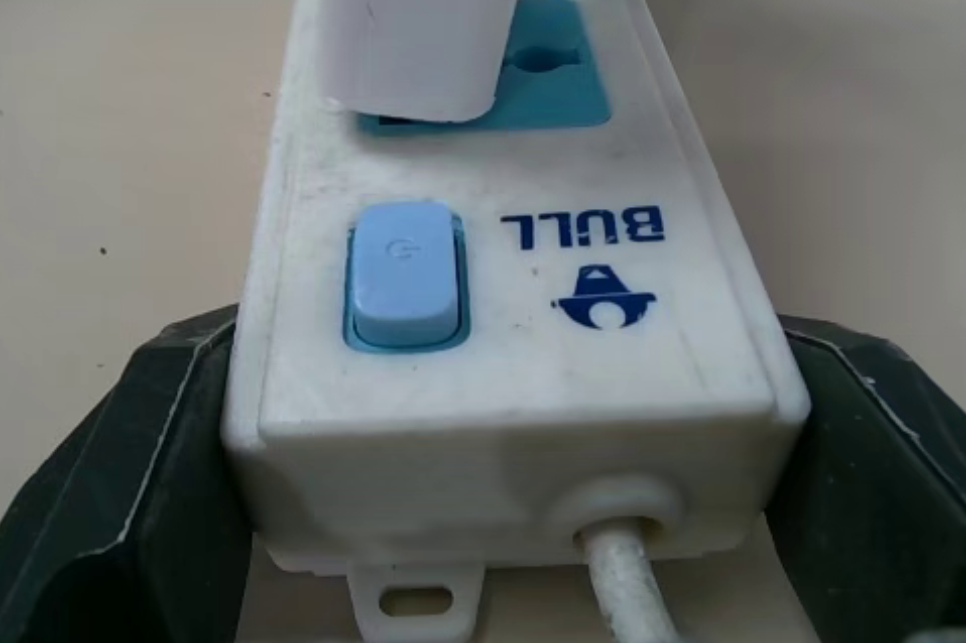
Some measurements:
Prompt: I'm curious how wide the blue switch is. I need it in millimeters. No need to be exact. Use a full sentence.
Response: The blue switch is roughly 11mm across.

Prompt: depth check: the blue socket vs the blue switch, which is farther
Use a full sentence.
Response: Comparing how far the blue socket and the blue switch are from the camera, the farther is the blue socket.

